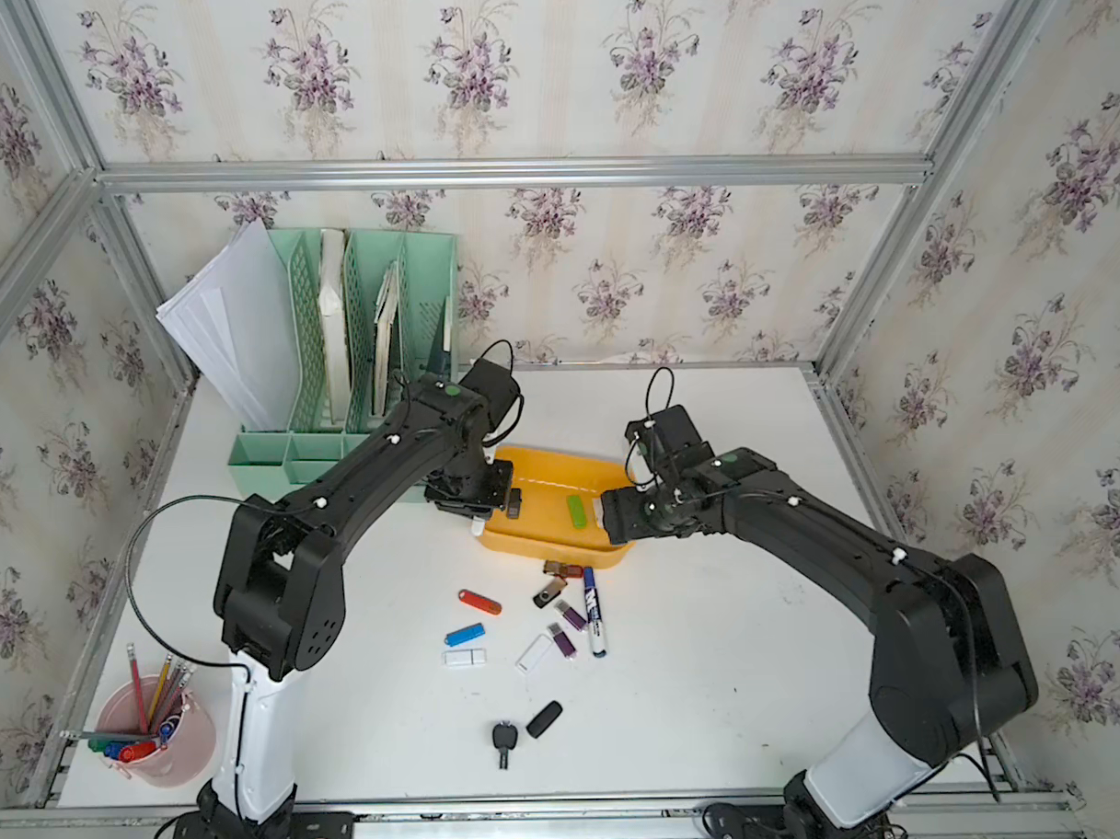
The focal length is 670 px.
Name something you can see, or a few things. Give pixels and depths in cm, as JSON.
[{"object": "blue usb drive", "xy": [474, 633], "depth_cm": 90.7}, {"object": "beige notebook in organizer", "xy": [386, 304], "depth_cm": 102.3}, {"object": "black oval usb drive", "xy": [553, 709], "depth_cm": 84.5}, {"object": "purple usb drive", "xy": [568, 614], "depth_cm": 92.8}, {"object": "red usb drive", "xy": [476, 600], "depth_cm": 95.2}, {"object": "white paper stack", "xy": [238, 315], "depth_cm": 96.0}]
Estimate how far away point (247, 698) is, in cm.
57.3
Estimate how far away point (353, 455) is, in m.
0.59
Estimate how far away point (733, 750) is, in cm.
82.8
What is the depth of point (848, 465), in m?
1.12
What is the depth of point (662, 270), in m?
1.14
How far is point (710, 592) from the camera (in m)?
0.96
